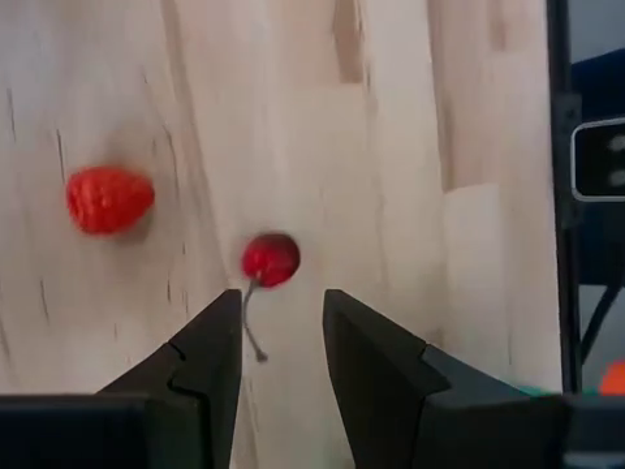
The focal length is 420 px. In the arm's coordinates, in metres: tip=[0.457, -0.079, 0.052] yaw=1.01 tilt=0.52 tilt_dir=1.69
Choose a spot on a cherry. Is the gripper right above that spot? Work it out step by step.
Cherry: pixel (270, 258)
Spot straight below the gripper: (214, 282)
Offset right in the picture: about 0.017 m
Offset up in the picture: about 0.010 m
Picture right, in the arm's axes = (cos(yaw), sin(yaw)) = (cos(1.01), sin(1.01)) = (0.532, 0.847)
Picture up, in the arm's axes = (-sin(yaw), cos(yaw)) = (-0.847, 0.532)
Move = offset right * picture right + offset up * picture up = 0.017 * (0.532, 0.847) + 0.010 * (-0.847, 0.532) = (0.001, 0.020) m
New position = tip + move = (0.457, -0.079) + (0.001, 0.020) = (0.458, -0.059) m
Distance to move = sqrt(0.001^2 + 0.020^2) = 0.02002 m
Lined up (within 0.02 m)? 0.02002 >= 0.02, so no
